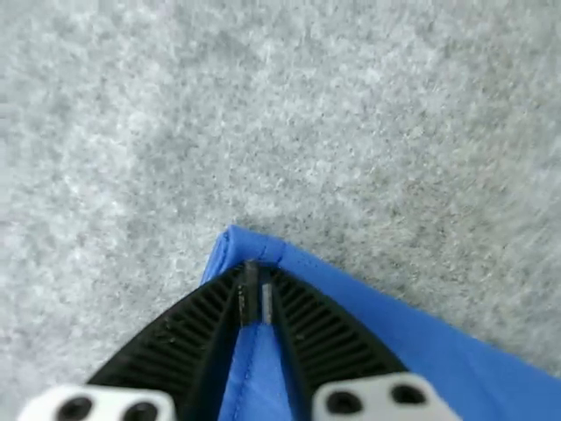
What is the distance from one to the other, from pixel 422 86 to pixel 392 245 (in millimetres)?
47

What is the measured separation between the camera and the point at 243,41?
0.109 m

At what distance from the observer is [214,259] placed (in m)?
0.120

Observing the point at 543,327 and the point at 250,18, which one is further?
the point at 543,327

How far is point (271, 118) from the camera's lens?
11.4cm

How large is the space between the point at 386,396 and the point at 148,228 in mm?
78

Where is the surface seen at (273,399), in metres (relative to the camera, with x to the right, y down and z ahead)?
(0.001, 0.063, 0.130)

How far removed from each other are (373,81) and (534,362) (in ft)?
0.349

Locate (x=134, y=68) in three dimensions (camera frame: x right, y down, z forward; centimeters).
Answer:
(-3.7, -3.7, 11.0)

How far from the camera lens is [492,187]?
0.120 metres

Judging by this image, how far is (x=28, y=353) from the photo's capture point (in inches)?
4.89

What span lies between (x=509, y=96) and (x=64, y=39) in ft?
0.410

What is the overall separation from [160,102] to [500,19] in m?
0.097

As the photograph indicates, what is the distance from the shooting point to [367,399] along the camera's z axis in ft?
0.236

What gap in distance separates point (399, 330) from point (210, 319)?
6.1 cm

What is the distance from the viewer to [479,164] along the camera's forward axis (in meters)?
0.118

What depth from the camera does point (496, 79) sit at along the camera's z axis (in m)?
0.113

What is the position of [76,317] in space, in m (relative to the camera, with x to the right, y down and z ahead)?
(-0.059, 0.034, 0.122)

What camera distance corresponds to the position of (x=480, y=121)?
0.380 feet
